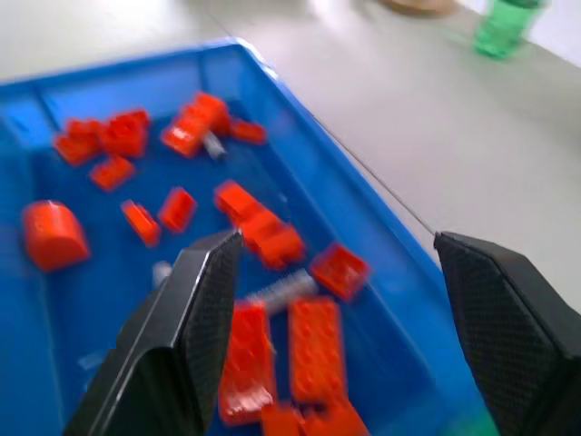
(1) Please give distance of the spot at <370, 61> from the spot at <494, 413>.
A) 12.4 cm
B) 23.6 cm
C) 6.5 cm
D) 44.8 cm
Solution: D)
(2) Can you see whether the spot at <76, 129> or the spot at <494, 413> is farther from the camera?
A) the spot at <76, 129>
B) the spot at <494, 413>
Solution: A)
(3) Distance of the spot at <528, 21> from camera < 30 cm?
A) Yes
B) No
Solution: B)
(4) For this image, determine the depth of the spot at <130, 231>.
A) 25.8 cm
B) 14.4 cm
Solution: A)
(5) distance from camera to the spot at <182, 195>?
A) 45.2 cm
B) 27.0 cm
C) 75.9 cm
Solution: B)
